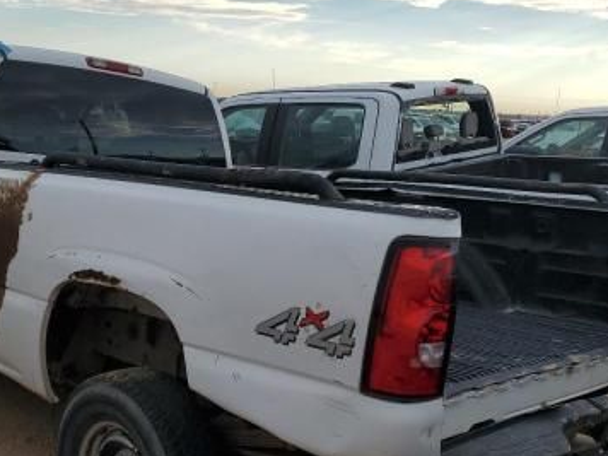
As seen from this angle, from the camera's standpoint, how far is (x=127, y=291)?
307 cm

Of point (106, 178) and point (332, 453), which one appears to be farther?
point (106, 178)

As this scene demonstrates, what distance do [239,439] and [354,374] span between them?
758mm

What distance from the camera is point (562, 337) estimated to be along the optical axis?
3.59 metres

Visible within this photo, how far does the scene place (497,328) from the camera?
375cm

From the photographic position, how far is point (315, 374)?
2516 millimetres

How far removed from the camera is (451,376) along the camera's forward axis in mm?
2951

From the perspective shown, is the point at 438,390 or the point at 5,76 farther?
the point at 5,76

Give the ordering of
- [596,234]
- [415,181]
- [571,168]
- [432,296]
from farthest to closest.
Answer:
[571,168]
[415,181]
[596,234]
[432,296]

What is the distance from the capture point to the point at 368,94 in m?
6.88

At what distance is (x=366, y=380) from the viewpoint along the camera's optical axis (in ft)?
7.93

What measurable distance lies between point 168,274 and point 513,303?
1.87 meters

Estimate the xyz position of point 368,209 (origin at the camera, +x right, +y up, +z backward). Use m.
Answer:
(0.18, 0.05, -2.51)

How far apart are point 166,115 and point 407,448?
3005 mm

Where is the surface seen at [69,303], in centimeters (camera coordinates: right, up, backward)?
(-95, -30, -344)

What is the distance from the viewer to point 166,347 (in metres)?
3.39

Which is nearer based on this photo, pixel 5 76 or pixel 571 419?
pixel 571 419

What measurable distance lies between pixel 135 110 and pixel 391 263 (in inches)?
108

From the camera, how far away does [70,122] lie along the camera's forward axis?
450 cm

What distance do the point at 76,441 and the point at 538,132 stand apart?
7.43 metres

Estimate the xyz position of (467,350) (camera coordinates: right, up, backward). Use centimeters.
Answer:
(62, -47, -335)

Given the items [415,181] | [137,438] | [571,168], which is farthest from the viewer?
[571,168]

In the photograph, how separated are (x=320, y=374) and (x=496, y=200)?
1.85m
